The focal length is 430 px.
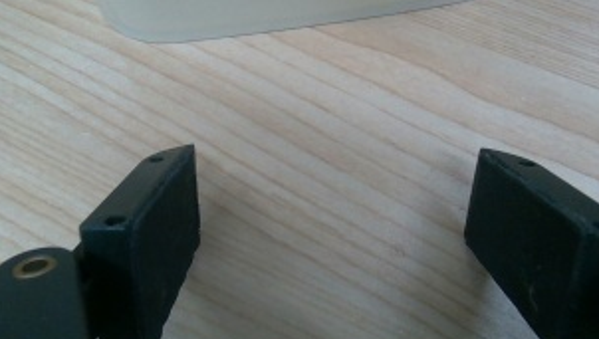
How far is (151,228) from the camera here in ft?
0.224

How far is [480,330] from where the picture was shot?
0.098 metres

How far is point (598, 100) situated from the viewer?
0.126 metres

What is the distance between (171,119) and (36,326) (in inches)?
3.09

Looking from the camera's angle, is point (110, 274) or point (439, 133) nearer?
point (110, 274)

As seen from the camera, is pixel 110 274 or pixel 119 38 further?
pixel 119 38

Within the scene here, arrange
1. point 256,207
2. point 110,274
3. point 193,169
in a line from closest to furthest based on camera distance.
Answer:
point 110,274 < point 193,169 < point 256,207

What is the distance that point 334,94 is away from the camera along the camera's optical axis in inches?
4.95

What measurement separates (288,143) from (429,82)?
0.047 meters

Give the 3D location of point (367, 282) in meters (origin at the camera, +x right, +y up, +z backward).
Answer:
(0.016, -0.026, -0.102)

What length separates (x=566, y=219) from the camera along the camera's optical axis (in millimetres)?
67

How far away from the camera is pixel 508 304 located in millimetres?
100

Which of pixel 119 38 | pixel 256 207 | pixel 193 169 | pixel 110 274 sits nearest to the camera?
pixel 110 274

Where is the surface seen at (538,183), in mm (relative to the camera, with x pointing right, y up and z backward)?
(42, -2, -76)

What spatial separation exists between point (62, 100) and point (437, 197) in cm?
10.9

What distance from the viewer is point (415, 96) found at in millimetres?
126

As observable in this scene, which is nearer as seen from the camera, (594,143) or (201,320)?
(201,320)

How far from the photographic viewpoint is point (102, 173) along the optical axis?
4.48 inches

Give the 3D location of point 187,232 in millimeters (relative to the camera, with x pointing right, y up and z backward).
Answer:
(-22, -13, -85)

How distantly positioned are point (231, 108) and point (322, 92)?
27mm

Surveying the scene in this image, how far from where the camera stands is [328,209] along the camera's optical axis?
110 mm

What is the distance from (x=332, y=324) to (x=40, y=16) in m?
0.133

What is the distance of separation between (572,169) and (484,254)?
1.65 inches
